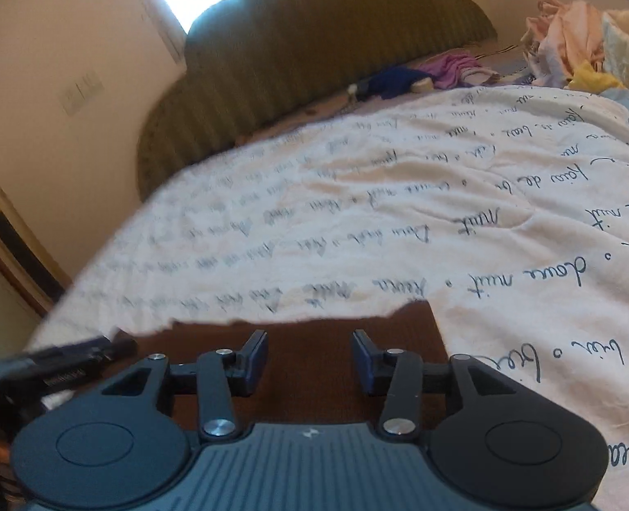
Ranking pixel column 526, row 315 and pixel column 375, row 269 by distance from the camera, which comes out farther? pixel column 375, row 269
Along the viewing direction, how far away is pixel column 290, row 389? 17.8 centimetres
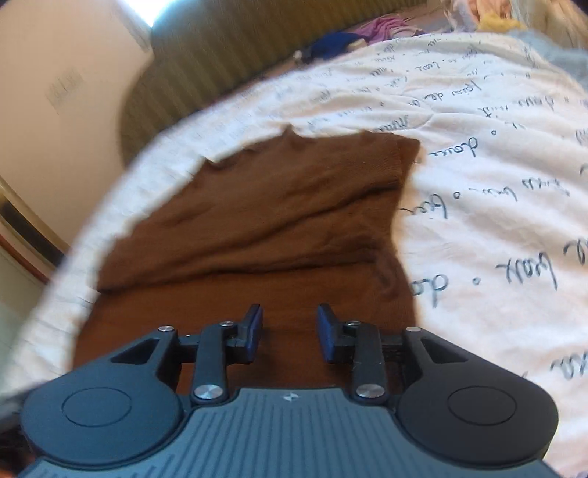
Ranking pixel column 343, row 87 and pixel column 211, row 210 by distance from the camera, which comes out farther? pixel column 343, row 87
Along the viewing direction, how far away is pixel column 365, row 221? 19.3 centimetres
